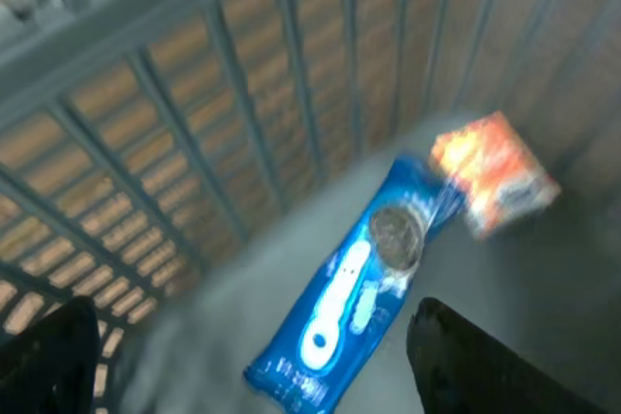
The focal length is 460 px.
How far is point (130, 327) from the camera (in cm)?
32.7
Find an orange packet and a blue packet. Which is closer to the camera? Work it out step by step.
Orange packet: at (483, 158), depth ≈ 33.5 cm
Blue packet: at (306, 369), depth ≈ 29.4 cm
Comparison: 29.4 < 33.5
Answer: blue packet
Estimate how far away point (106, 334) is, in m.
0.31
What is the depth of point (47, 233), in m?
0.23
